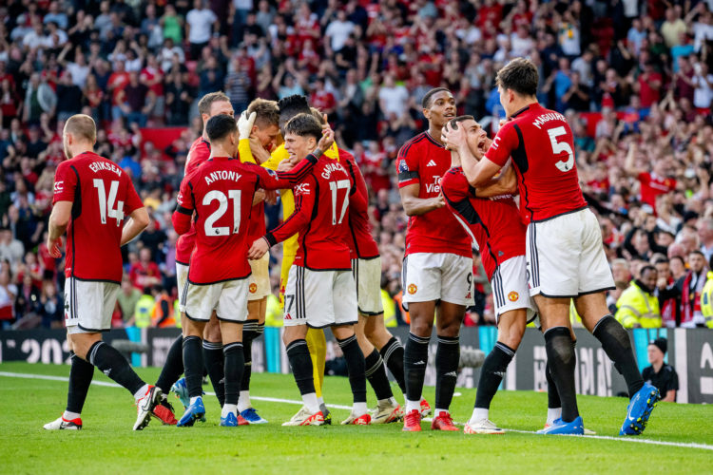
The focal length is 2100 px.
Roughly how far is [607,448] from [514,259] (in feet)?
8.09

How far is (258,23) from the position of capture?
5475cm

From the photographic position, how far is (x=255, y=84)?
51906 mm

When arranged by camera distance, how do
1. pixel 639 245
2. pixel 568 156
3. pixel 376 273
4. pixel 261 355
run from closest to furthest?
pixel 568 156 → pixel 376 273 → pixel 639 245 → pixel 261 355

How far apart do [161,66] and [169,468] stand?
41877 millimetres

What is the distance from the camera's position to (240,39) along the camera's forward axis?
54.5 m

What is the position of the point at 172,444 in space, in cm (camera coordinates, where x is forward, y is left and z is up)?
(1470, 129, -145)

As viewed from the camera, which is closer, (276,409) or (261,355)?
(276,409)

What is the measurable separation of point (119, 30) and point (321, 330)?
38449mm

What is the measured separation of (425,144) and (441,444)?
4.03 metres

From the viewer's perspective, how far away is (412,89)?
48.5 metres

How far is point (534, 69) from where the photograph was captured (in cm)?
1546

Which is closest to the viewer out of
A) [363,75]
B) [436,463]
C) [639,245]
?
[436,463]

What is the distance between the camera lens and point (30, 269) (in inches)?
1823

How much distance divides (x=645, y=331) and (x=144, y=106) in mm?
28536

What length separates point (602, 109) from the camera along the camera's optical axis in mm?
45344

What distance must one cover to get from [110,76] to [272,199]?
35.7 meters

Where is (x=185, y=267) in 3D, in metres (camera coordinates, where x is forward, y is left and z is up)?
(18.45, 1.50, -0.26)

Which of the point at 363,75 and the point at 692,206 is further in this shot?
the point at 363,75

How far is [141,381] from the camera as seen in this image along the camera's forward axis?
17.3 meters

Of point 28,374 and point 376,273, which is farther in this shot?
point 28,374

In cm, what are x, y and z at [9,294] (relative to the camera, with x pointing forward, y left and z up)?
(4575, 756, -126)

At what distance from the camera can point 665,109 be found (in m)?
43.1
